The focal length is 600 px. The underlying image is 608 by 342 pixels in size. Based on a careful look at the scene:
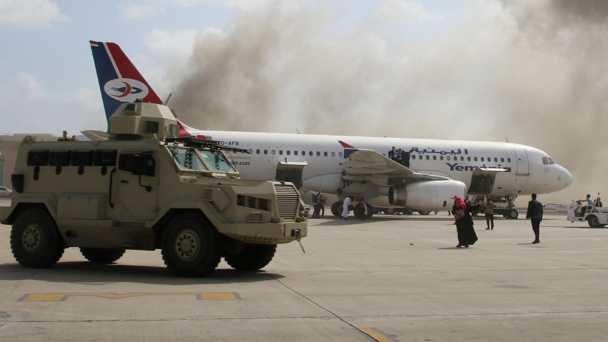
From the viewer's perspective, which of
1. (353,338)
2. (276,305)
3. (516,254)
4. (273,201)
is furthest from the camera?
(516,254)

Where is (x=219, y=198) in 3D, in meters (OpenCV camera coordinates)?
(-1.26, 0.41, 9.09)

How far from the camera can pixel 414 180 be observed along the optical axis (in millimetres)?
27976

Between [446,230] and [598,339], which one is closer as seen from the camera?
[598,339]

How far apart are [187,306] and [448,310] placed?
10.2ft

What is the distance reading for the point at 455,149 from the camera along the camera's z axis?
30.5m

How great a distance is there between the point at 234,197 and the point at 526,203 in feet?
188

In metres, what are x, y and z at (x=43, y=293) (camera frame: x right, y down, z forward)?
(-3.32, 1.56, 7.71)

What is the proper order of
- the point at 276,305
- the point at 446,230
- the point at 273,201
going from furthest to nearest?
1. the point at 446,230
2. the point at 273,201
3. the point at 276,305

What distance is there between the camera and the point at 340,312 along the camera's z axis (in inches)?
276

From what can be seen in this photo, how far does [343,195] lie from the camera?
29442 mm

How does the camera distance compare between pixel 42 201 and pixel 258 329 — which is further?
pixel 42 201

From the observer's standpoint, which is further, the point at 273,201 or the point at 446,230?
the point at 446,230

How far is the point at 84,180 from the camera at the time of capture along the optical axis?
33.1 feet

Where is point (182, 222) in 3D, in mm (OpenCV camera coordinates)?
(-1862, 797, 9299)

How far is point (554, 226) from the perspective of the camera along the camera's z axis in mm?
26216

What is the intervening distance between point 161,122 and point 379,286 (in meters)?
4.77

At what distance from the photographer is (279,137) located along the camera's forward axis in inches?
1125

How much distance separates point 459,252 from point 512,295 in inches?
249

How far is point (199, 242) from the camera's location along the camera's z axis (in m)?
9.19

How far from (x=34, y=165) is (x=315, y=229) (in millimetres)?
12911

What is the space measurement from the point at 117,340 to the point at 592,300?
612cm

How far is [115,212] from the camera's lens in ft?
32.1
